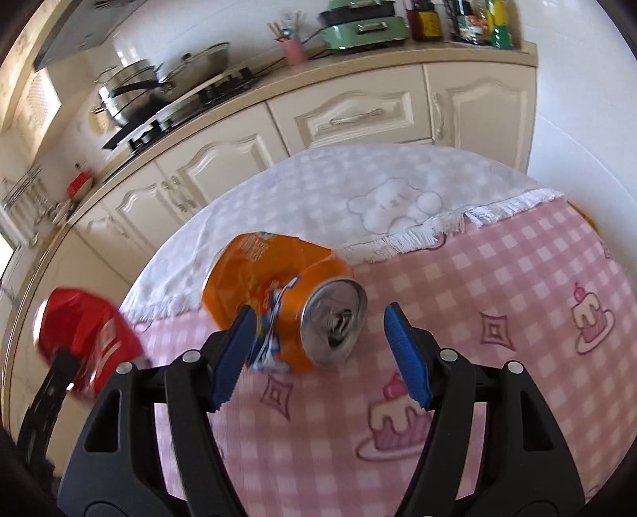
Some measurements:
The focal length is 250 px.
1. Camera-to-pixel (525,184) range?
Around 17 cm.
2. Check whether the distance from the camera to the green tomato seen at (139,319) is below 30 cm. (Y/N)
Not in frame.
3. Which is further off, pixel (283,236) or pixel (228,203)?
Pixel (228,203).
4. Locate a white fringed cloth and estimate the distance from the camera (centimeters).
(358,199), 23 cm
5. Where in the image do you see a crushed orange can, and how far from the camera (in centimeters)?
(279,302), 12 cm
